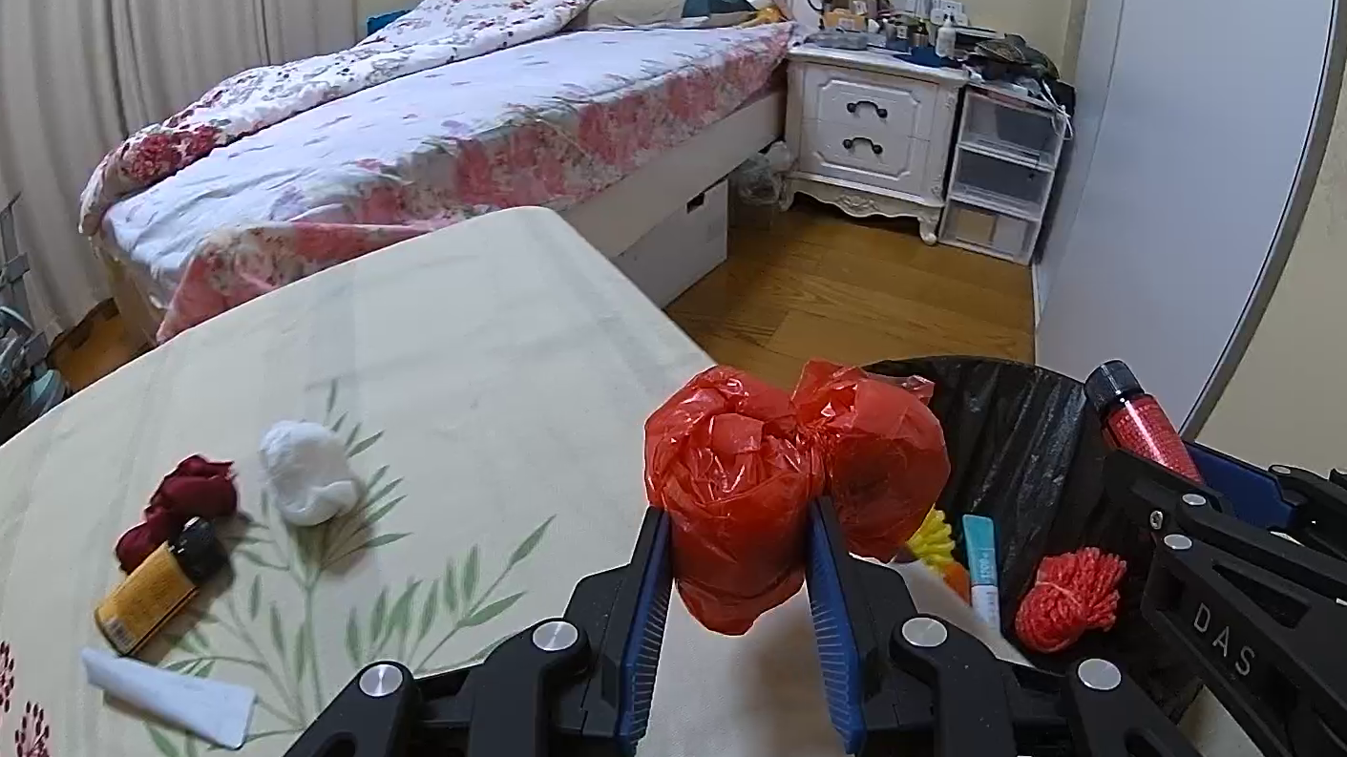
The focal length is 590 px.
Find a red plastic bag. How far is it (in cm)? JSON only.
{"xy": [726, 463], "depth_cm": 10.8}
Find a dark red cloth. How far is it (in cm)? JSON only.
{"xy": [1071, 597], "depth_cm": 28.9}
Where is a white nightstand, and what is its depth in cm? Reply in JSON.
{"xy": [870, 118], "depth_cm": 159.3}
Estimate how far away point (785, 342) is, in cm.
132.8
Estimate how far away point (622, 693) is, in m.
0.068
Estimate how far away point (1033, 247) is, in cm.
165.3
